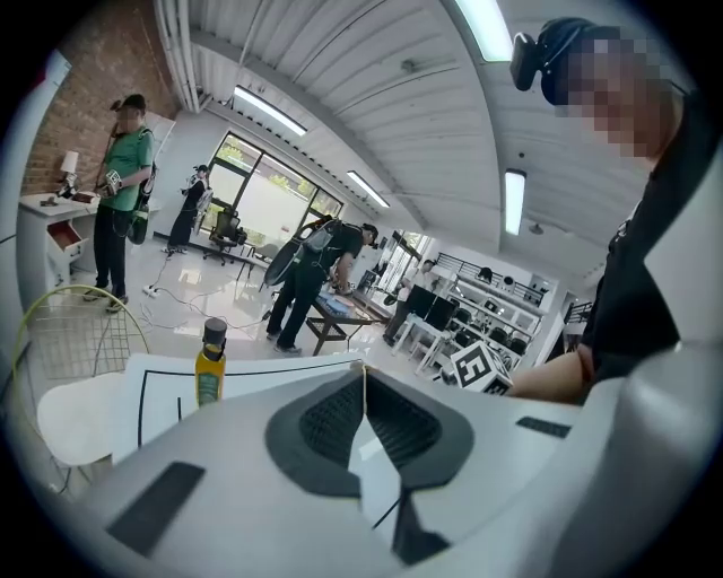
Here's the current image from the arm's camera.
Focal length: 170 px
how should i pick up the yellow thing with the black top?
grip it around its yellow body and lift straight up
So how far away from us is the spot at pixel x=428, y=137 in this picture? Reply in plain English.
1.58 metres, roughly.
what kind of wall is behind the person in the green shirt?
a brick wall
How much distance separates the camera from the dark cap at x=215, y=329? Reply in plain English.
Roughly 0.20 metres from the viewpoint.
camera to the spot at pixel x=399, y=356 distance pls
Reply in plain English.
That's 2.93 metres.
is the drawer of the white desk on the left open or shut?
open
